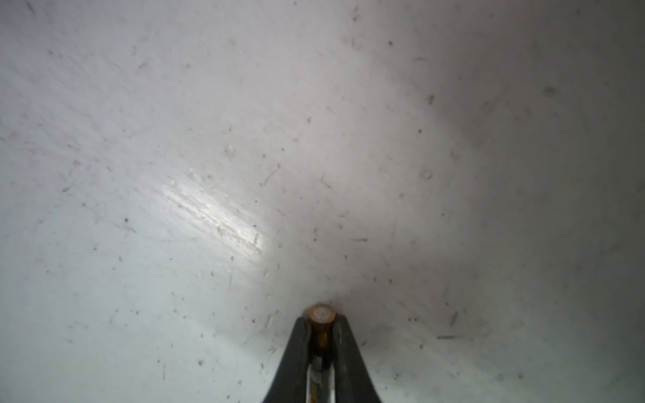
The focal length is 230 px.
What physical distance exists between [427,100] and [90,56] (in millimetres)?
113

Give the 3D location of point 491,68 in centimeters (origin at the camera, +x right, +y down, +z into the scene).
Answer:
(5.8, -4.1, 7.7)

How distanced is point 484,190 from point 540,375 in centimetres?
8.6

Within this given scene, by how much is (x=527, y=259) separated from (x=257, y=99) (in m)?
0.118

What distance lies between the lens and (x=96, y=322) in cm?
9.5

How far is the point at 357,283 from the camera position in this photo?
93 millimetres

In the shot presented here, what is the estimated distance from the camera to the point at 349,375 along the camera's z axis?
0.208 feet

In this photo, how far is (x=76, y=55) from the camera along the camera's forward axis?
7.4cm

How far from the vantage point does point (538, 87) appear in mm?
78

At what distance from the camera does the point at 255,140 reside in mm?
81

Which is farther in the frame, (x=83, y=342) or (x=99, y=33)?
(x=83, y=342)

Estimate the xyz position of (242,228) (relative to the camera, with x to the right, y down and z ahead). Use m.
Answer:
(-0.031, 0.011, 0.087)

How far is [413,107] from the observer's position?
0.260 ft

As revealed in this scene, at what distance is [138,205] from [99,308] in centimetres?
4.7

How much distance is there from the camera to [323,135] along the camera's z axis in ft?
0.265

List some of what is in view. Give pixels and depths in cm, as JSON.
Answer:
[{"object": "battery", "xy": [319, 334], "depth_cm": 8.7}]
